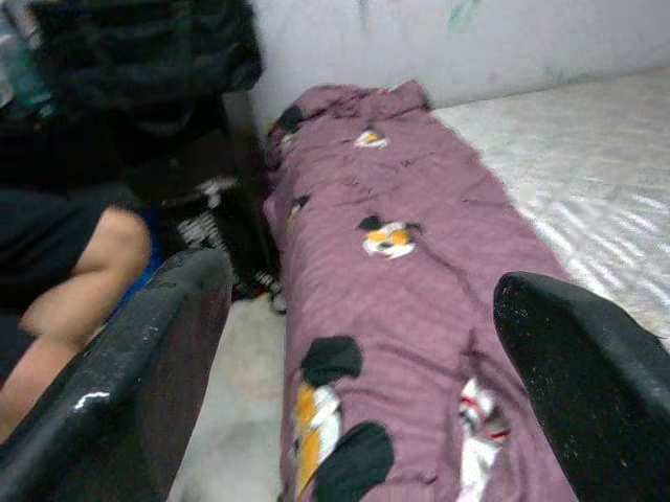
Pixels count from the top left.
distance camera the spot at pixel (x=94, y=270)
The depth is 74.2 centimetres.
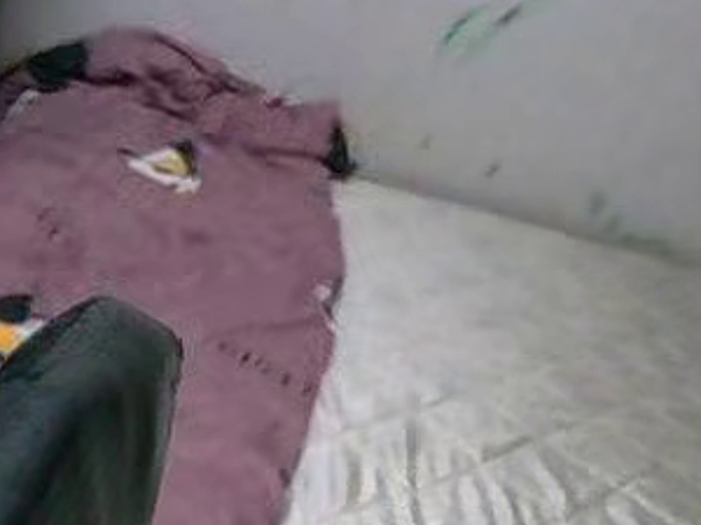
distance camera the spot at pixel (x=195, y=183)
The depth is 116.6 centimetres.
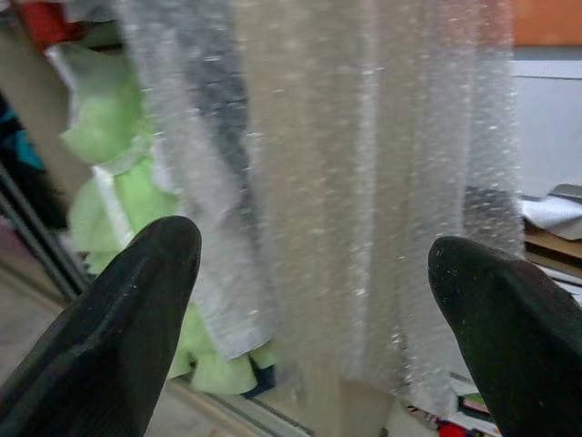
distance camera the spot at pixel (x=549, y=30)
The depth is 33.7 centimetres.
